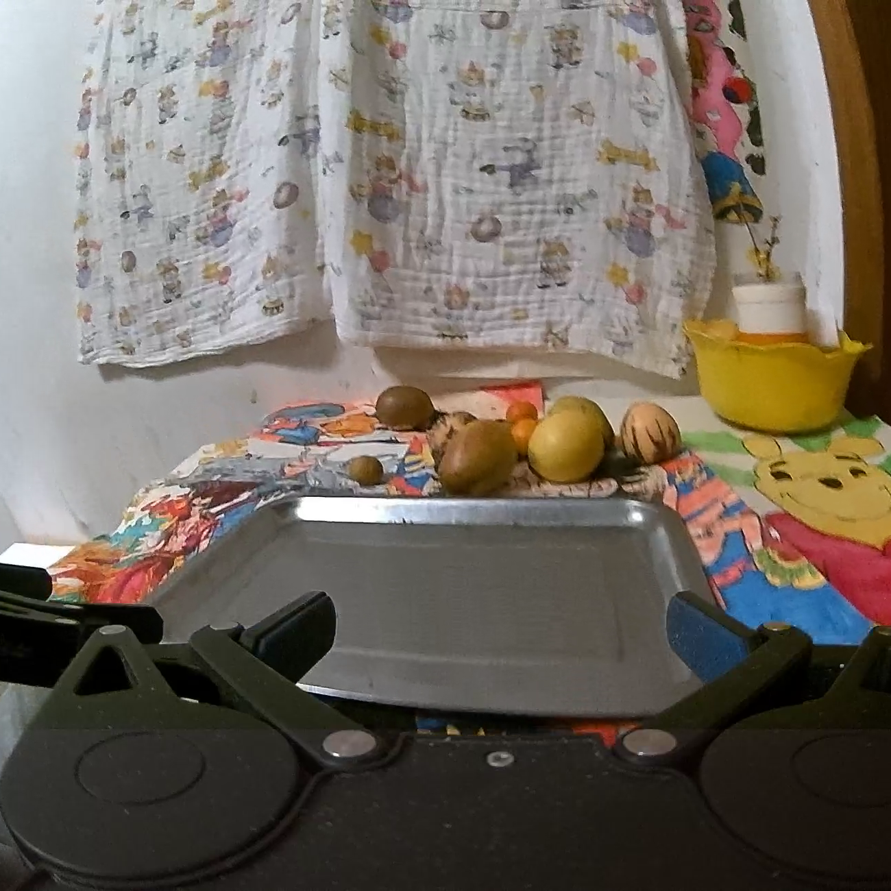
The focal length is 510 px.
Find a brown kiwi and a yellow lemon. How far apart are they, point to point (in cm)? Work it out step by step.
Brown kiwi: pixel (404, 406), depth ≈ 56.1 cm
Yellow lemon: pixel (565, 446), depth ≈ 39.6 cm
Gap in the image plane ≈ 16.6 cm
Depth gap = 56.1 − 39.6 = 16.5 cm
Distance = √(gap in the image plane² + depth gap²) = √(16.6² + 16.5²) = 23.4 cm
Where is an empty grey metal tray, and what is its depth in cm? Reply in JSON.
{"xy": [468, 590], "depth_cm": 28.2}
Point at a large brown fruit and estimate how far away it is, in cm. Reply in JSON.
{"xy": [476, 458], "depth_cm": 38.9}
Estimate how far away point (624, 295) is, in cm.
56.9
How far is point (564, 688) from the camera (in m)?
0.201
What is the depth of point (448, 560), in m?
0.312
